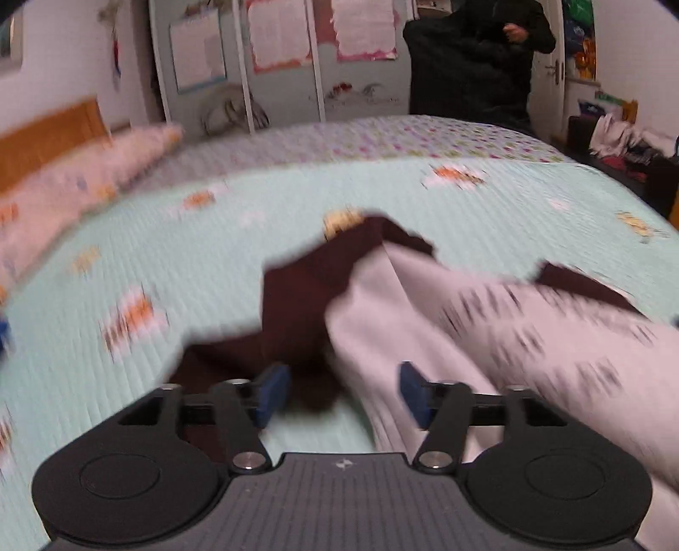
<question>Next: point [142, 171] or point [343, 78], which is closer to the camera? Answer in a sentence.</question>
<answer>Between point [142, 171] and point [343, 78], the one more in the foreground is point [142, 171].</answer>
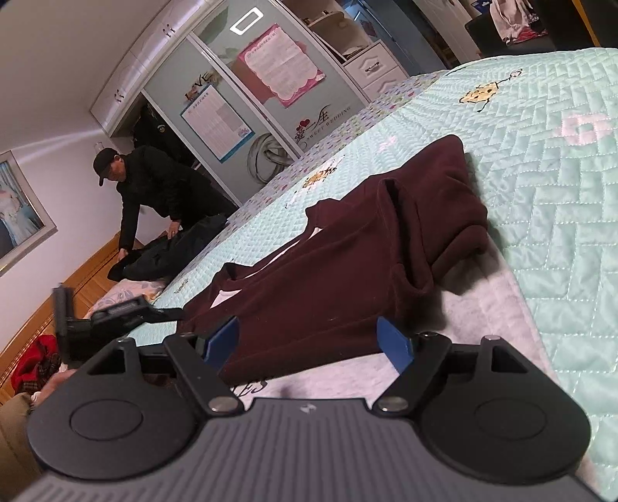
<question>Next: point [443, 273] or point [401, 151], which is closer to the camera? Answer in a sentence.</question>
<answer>Between point [443, 273] and point [401, 151], the one more in the foreground is point [443, 273].</answer>
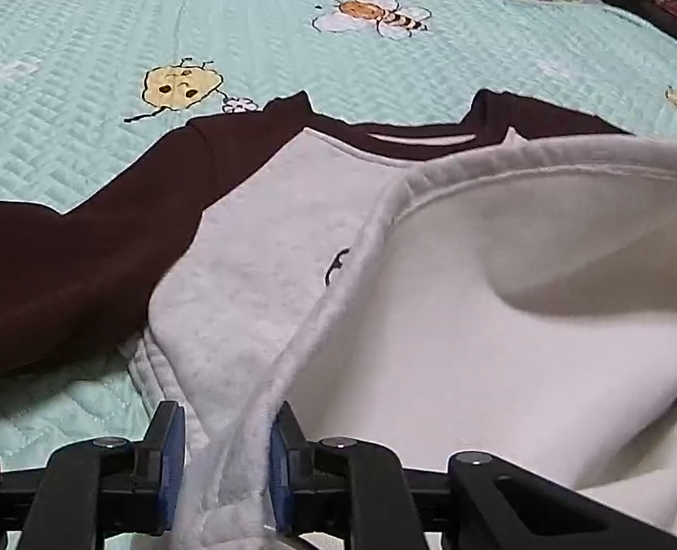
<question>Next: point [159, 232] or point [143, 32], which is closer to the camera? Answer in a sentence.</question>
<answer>Between point [159, 232] and point [143, 32], the one more in the foreground is point [159, 232].</answer>
